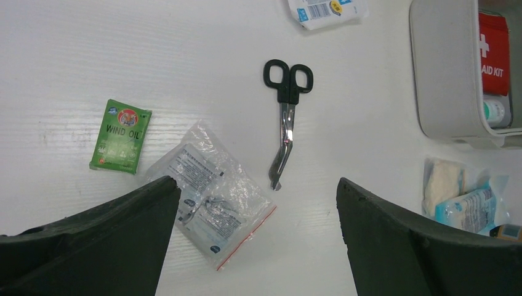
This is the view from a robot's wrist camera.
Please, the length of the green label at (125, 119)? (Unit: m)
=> 0.054 metres
